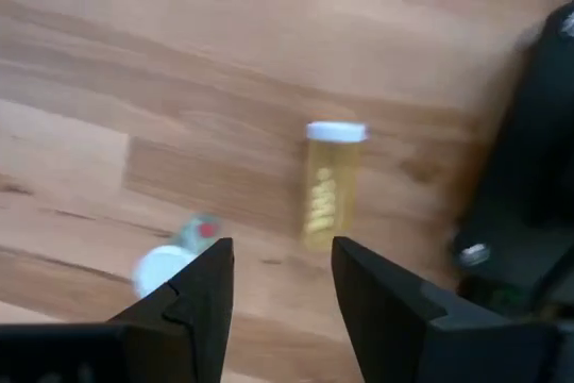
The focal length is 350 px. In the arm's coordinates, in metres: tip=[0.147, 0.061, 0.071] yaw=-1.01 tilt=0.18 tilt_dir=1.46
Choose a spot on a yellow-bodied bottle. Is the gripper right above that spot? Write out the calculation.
Yellow-bodied bottle: at (330, 186)
Going straight down, the gripper lands at: (296, 185)
Error right in the image ~ 0.019 m
Error up in the image ~ 0.001 m
Image right, in the arm's axes = (cos(yaw), sin(yaw)) = (cos(-1.01), sin(-1.01)) = (0.532, -0.847)
Image up, in the arm's axes = (-sin(yaw), cos(yaw)) = (0.847, 0.532)
Move = error right * image right + error up * image up = 0.019 * (0.532, -0.847) + 0.001 * (0.847, 0.532) = (0.011, -0.016) m
Goal = tip + move = (0.147, 0.061) + (0.011, -0.016) = (0.158, 0.045) m
Distance to move = sqrt(0.011**2 + (-0.016)**2) = 0.019 m
Lined up (within 0.02 m)? 0.019 < 0.02, so yes
